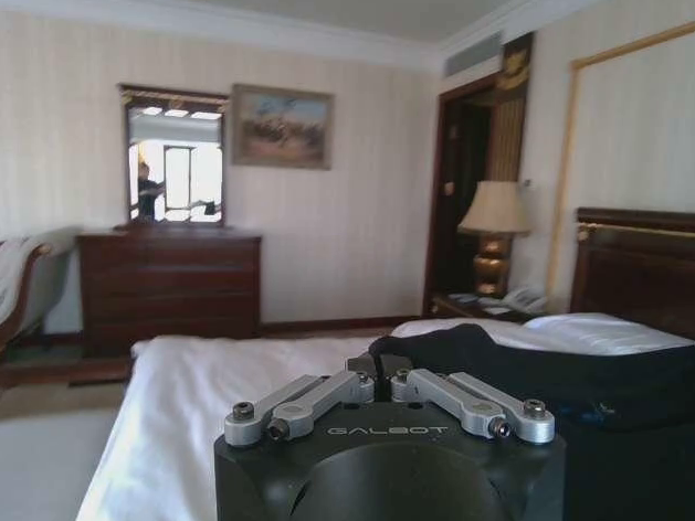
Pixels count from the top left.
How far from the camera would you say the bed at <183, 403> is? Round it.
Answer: About 4 feet from the camera.
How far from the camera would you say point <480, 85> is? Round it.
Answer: About 11 feet from the camera.
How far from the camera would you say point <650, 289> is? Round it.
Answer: About 6 feet from the camera.
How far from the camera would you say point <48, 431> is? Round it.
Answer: About 4 feet from the camera.
